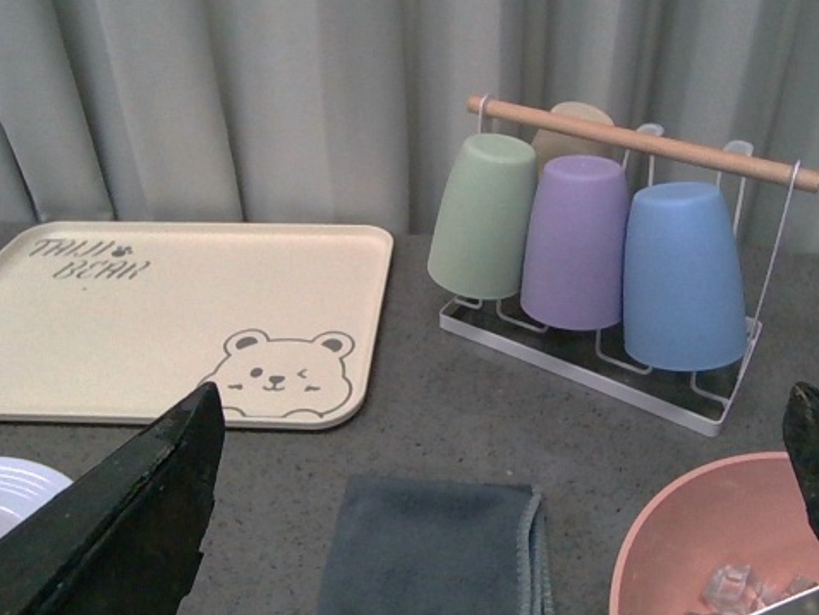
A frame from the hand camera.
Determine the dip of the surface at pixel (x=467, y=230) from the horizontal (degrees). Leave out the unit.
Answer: 79
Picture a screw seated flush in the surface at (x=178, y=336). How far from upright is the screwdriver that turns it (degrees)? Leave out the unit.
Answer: 1
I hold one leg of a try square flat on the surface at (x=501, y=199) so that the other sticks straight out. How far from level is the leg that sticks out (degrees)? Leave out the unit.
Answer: 10
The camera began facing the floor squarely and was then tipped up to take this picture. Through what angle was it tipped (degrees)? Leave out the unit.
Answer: 54
